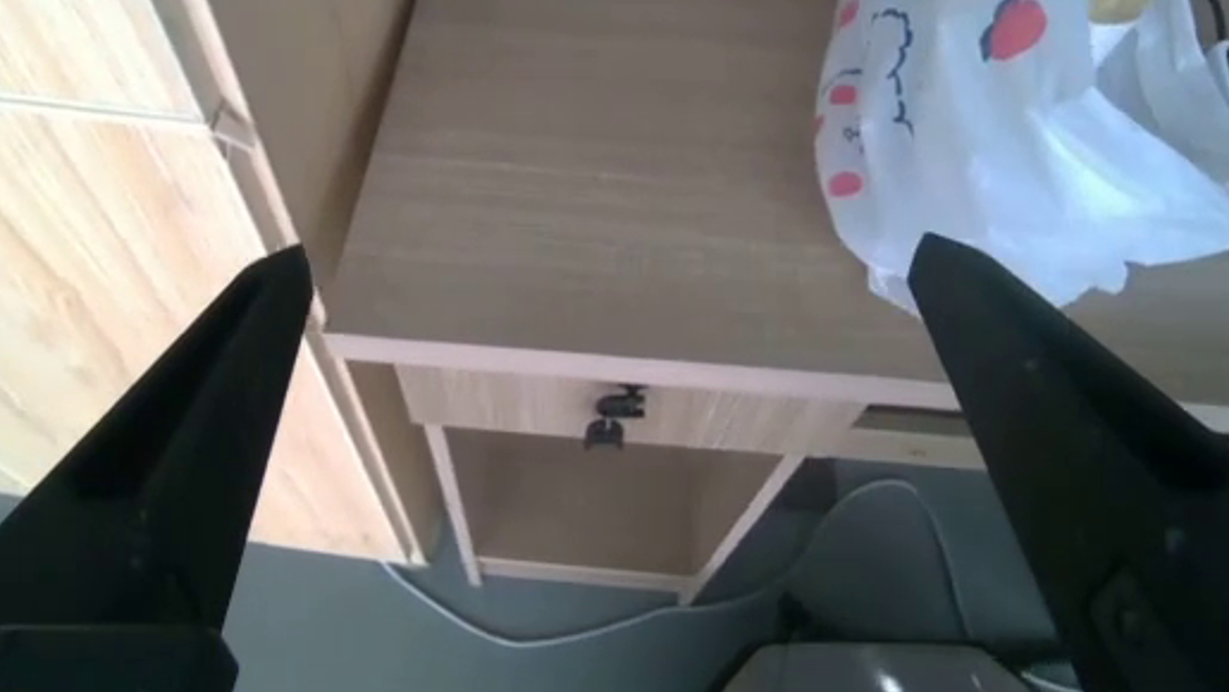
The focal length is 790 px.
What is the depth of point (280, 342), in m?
0.116
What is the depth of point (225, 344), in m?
0.102
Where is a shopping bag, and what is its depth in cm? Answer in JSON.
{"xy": [965, 96], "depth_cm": 32.9}
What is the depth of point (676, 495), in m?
0.946
